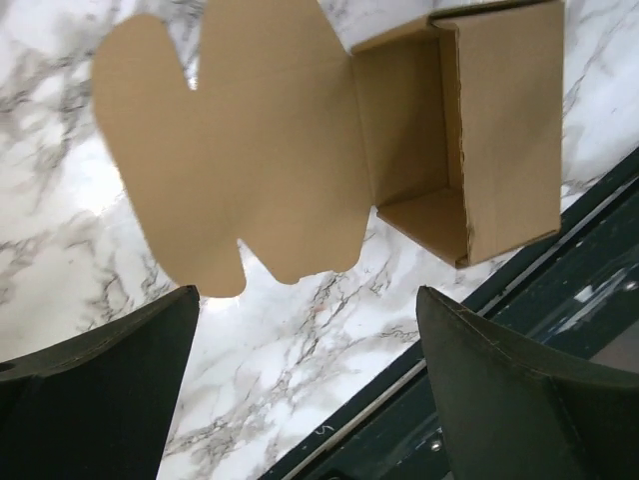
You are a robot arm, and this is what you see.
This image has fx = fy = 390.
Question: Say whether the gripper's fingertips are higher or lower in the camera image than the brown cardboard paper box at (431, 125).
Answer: lower

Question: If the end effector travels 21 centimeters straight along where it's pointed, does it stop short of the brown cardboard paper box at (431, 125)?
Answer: no

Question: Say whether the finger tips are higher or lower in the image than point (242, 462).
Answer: higher

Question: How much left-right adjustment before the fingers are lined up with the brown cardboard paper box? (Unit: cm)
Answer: right: 8.4

